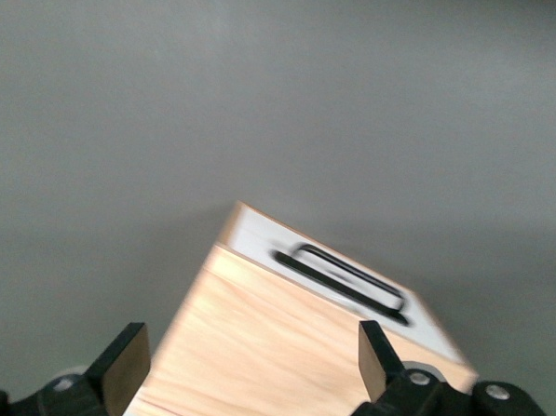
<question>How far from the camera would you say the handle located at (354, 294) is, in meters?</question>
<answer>It's roughly 0.457 m from the lens.</answer>
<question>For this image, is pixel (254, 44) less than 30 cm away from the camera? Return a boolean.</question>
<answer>false</answer>
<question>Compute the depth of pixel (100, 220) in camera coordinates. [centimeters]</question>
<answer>Approximately 60.6 cm.</answer>
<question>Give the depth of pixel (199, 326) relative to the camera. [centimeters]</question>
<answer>Maybe 41.7 cm.</answer>
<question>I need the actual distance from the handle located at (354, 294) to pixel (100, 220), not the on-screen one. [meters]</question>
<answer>It comes to 0.434 m.</answer>
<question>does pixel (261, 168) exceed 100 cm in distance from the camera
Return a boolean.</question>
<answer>false</answer>
